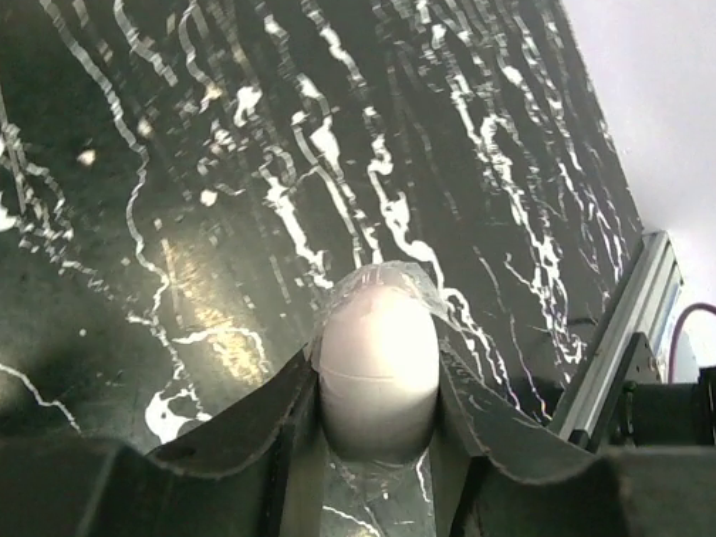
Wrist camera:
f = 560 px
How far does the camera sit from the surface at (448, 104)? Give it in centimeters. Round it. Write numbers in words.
Thirty-eight centimetres
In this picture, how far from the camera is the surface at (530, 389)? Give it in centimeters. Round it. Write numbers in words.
Thirty-nine centimetres
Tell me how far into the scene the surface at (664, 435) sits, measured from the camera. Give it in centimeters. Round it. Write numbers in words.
Forty-four centimetres
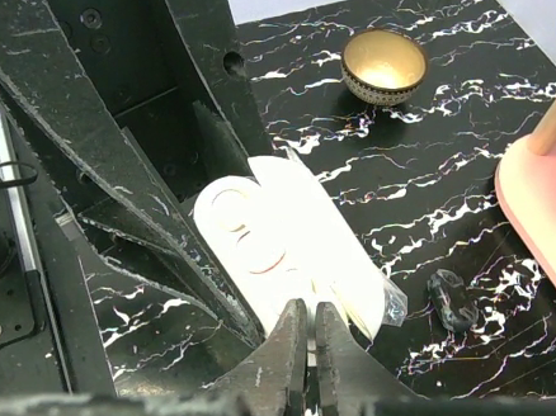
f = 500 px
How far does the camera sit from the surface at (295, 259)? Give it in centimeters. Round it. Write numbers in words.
Fifteen centimetres
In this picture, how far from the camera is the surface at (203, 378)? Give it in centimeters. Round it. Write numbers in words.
Forty-seven centimetres
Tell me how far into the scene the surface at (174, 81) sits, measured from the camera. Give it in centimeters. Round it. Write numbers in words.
Eighteen centimetres
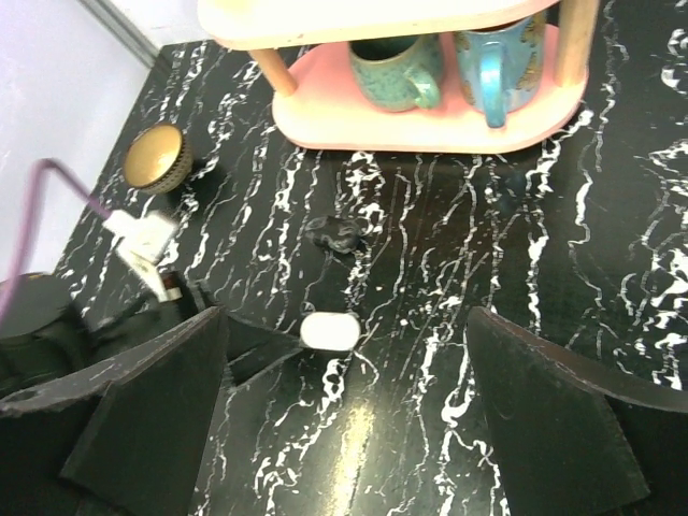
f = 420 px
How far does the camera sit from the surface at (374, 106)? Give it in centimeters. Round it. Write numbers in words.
Fifty-three centimetres
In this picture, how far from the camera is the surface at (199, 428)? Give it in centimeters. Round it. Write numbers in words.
Twelve centimetres
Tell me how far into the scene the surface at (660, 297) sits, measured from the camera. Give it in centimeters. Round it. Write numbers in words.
Thirty-seven centimetres
